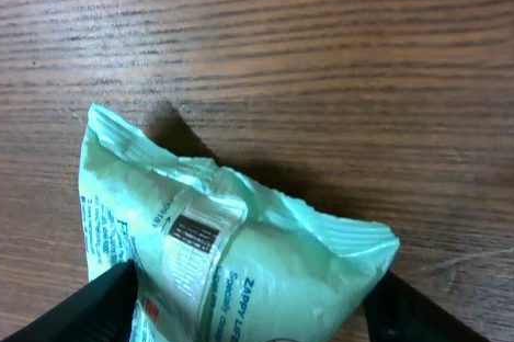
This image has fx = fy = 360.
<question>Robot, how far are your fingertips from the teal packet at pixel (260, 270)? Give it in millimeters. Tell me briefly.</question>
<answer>Looks like 23 mm.</answer>
